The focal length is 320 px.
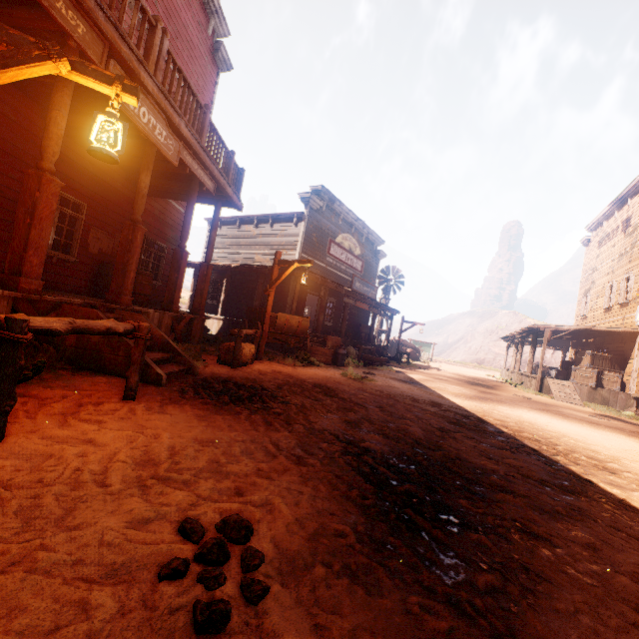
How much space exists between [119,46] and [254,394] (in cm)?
548

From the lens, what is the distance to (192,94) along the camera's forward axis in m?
6.92

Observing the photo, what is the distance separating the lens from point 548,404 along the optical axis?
41.5 feet

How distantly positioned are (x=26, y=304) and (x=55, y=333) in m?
2.47

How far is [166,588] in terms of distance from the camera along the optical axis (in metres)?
1.37

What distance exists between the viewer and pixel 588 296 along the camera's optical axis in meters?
22.7

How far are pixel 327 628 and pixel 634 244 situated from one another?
24.4 meters

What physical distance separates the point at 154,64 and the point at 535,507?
26.9 feet

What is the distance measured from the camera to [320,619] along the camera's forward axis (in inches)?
53.6

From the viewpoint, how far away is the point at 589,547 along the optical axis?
7.74 ft

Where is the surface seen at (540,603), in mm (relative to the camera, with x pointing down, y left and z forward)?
(1518, -1182, 1707)

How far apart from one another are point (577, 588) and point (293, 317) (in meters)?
8.95

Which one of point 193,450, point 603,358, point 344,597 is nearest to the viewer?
point 344,597

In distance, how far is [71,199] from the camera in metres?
7.94

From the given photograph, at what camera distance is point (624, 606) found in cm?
178

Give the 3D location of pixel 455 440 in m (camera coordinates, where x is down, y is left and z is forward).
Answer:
(1.78, -1.99, 4.68)

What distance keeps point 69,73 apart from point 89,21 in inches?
95.9

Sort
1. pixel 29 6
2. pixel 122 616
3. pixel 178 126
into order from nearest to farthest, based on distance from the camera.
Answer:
1. pixel 122 616
2. pixel 29 6
3. pixel 178 126

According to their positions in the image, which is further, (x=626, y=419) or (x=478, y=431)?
(x=626, y=419)

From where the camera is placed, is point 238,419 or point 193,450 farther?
point 238,419

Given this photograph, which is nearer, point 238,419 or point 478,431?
point 238,419

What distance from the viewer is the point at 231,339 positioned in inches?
486

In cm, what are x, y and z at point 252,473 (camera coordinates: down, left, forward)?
(122, 53, 253)
